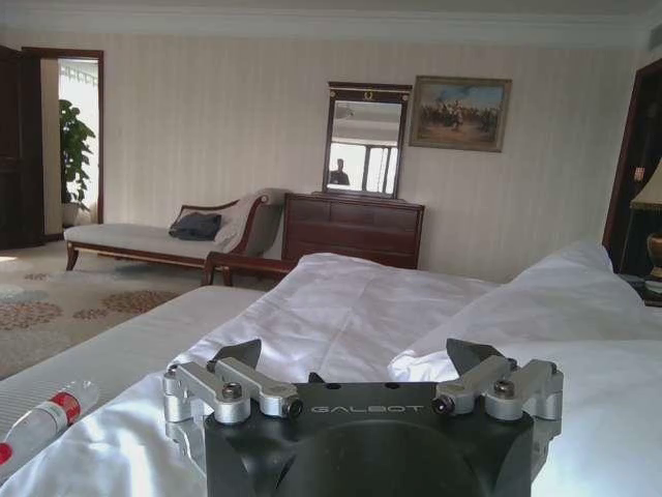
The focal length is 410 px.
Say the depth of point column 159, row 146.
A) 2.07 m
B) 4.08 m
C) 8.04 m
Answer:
B) 4.08 m
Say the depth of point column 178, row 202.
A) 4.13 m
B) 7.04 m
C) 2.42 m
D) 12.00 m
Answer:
A) 4.13 m
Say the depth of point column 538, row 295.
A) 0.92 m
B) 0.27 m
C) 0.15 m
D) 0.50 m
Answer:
A) 0.92 m
